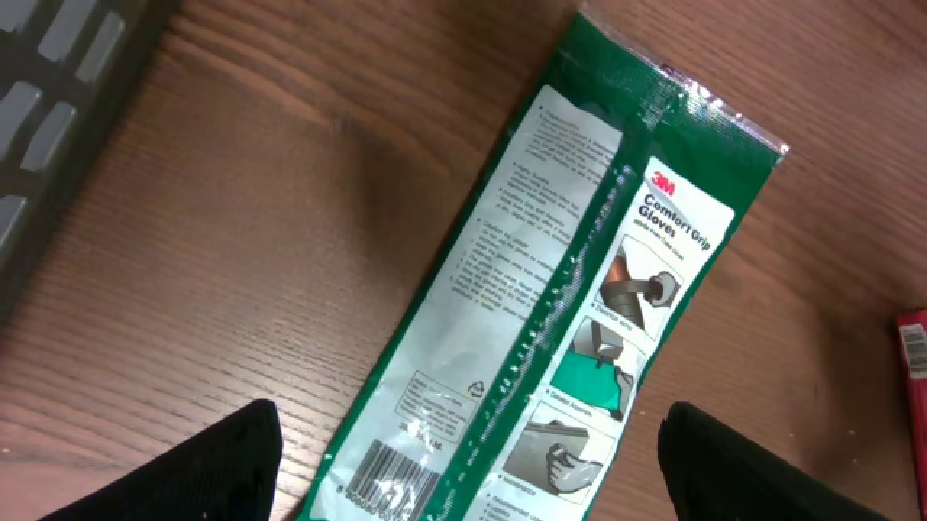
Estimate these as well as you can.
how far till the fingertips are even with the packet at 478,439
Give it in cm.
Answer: 9.4
